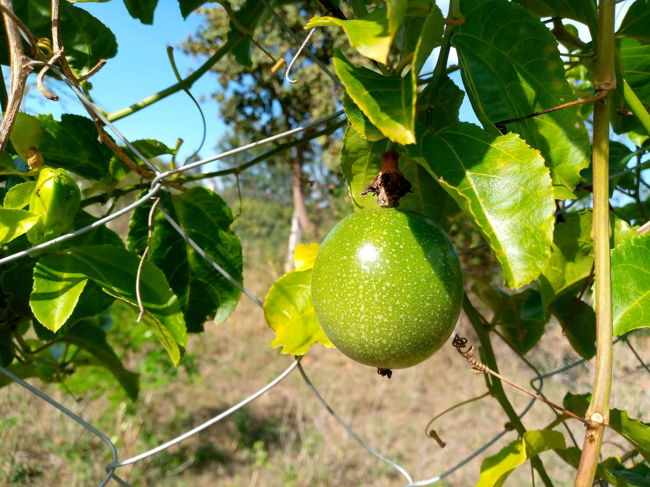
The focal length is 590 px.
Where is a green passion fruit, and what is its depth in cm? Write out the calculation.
Location: (388, 287)
Endpoints: (379, 209), (396, 367)
Apparent span = sqrt((396 - 379)**2 + (367 - 209)**2) = 159 px
True span ~ 6.9 cm
Distance from the camera = focal length * true span / apparent span = 590 * 6.9 / 159 = 25.6 cm
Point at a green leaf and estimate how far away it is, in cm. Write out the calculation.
Location: (497, 193)
Endpoints: (448, 126), (545, 267)
Apparent span = sqrt((545 - 448)**2 + (267 - 126)**2) = 171 px
True span ~ 6.4 cm
Distance from the camera = focal length * true span / apparent span = 590 * 6.4 / 171 = 22.1 cm
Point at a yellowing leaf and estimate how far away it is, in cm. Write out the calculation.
Location: (381, 99)
Endpoints: (334, 54), (415, 131)
Apparent span = sqrt((415 - 334)**2 + (131 - 54)**2) = 112 px
True span ~ 4.0 cm
Distance from the camera = focal length * true span / apparent span = 590 * 4.0 / 112 = 21.1 cm
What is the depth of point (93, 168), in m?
0.351
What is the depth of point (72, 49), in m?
0.347
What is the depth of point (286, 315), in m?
0.313
